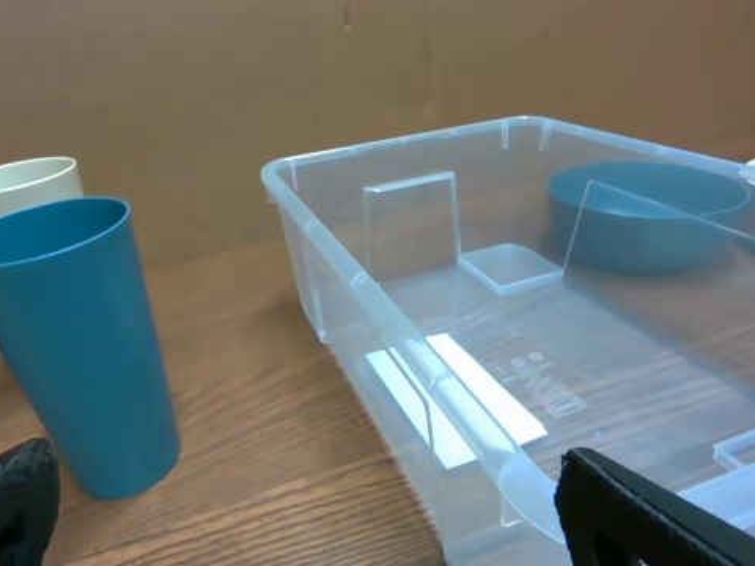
farther from camera (the blue bowl vs the dark blue tall cup seen at 46,266)	the blue bowl
length (the blue bowl)	14 centimetres
the blue bowl width across	8 centimetres
